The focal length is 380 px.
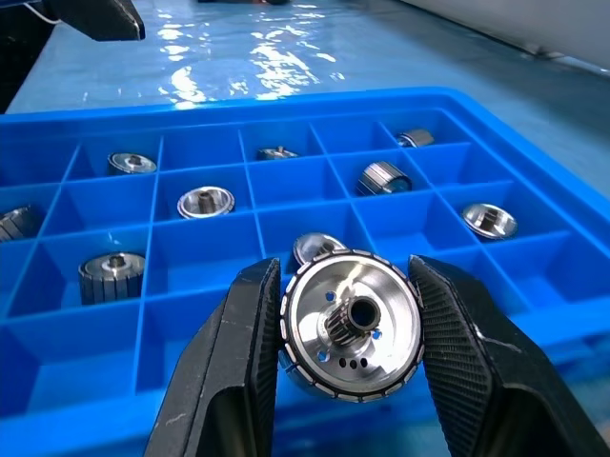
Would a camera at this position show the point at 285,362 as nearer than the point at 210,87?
Yes

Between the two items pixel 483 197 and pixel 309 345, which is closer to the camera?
pixel 309 345

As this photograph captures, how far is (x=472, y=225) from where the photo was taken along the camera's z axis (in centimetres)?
21.2

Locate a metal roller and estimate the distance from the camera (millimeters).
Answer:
[351, 324], 76 millimeters

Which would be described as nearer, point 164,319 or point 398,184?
point 164,319

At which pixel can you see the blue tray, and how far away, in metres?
[238,251], 0.210 metres

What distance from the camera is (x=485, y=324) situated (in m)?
0.067

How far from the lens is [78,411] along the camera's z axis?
104 millimetres

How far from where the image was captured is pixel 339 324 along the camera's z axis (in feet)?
0.260

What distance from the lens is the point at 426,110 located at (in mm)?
287

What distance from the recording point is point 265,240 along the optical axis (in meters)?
0.208

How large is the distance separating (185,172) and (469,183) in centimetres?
18.8

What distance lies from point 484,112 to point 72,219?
0.280 meters

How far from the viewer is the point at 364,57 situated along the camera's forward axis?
0.526 meters

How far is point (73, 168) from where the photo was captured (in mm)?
229

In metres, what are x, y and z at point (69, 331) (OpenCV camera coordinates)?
(-0.100, 0.043, 0.157)

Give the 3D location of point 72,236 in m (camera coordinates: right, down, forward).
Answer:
(-0.118, 0.003, 0.189)

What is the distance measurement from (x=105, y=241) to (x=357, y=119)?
192mm

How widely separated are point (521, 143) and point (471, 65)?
349mm
